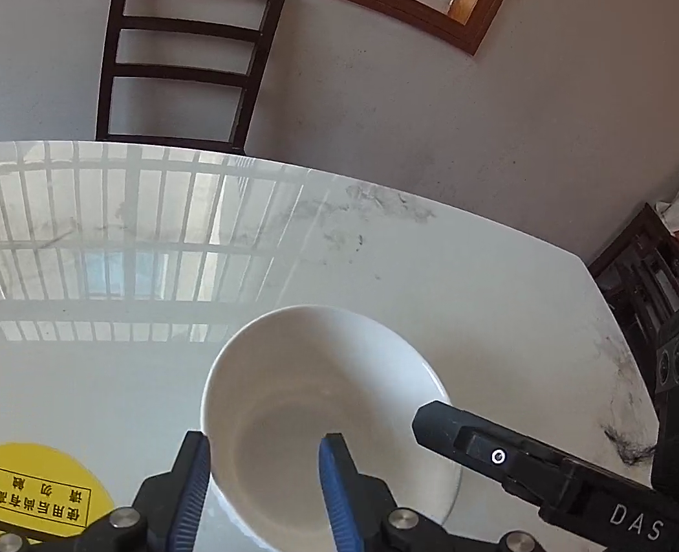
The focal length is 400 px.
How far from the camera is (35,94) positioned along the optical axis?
62.7 cm

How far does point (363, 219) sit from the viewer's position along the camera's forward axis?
368mm

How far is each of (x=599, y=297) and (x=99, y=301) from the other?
26.08 inches

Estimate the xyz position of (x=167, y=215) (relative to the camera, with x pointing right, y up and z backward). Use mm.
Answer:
(-124, 47, -271)

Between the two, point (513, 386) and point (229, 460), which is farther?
point (513, 386)

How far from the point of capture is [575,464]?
10.3 centimetres

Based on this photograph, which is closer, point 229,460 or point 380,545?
point 380,545

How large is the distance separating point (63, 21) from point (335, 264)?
78.9cm

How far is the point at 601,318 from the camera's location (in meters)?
0.498

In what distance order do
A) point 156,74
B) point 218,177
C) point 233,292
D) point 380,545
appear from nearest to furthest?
1. point 380,545
2. point 233,292
3. point 218,177
4. point 156,74

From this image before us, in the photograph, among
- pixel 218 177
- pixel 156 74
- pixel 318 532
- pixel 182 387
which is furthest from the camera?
pixel 156 74

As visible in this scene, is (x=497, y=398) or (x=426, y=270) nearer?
(x=497, y=398)

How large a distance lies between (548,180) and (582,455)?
1.309 m

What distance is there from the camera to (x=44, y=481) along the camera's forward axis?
0.410 feet

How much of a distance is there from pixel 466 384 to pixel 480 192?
45.88 inches

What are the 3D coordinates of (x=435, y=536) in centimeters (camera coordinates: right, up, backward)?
(2.2, -5.1, -6.7)

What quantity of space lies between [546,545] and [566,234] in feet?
5.699

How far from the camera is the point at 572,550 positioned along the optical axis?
8.64 inches

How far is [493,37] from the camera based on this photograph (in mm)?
869

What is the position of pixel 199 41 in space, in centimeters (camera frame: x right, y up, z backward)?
(-26.6, 51.8, -71.0)

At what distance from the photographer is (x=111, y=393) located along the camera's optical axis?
17.0 centimetres

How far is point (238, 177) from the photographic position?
0.337 meters

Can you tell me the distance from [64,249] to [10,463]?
144 mm
